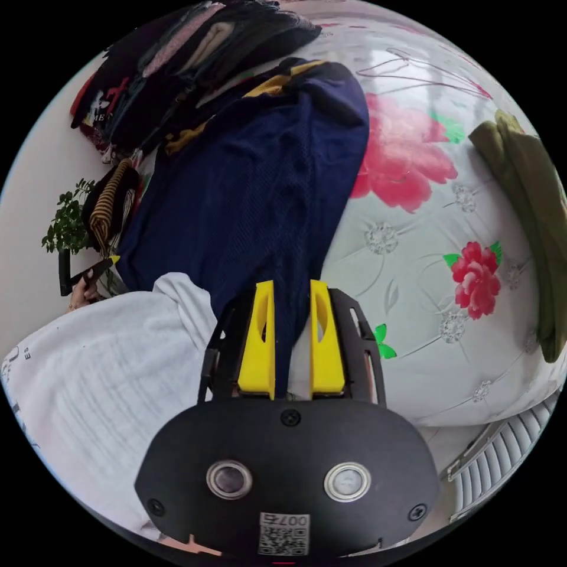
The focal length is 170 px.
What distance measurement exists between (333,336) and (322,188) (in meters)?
0.148

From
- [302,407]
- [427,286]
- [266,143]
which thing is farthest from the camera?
[266,143]

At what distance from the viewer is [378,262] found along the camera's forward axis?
0.141 metres

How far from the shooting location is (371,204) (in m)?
0.139

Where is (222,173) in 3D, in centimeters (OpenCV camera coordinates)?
(-9.0, -16.7, 19.7)

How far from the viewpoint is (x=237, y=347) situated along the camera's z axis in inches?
2.90

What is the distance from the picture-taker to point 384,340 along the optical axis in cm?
13.8

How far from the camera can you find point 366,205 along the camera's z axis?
14.1cm

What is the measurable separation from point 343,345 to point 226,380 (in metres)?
0.054

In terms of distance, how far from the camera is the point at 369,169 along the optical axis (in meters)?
0.134

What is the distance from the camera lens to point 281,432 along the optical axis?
0.131 ft

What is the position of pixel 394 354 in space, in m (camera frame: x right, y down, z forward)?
(0.107, 0.063, 0.133)

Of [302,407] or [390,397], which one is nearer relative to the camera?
[302,407]

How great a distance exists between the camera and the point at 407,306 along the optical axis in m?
0.130

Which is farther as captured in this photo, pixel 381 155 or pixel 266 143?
pixel 266 143

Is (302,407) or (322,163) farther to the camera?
(322,163)

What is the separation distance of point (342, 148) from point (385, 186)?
67 millimetres

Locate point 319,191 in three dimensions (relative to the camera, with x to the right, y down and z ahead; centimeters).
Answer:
(3.6, -10.1, 15.2)

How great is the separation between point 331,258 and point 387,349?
107 millimetres

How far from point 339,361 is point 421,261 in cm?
13.1

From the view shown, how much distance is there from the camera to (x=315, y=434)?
3.9 cm

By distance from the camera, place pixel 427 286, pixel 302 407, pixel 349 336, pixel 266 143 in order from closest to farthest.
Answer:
pixel 302 407 → pixel 349 336 → pixel 427 286 → pixel 266 143

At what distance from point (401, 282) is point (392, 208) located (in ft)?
0.237
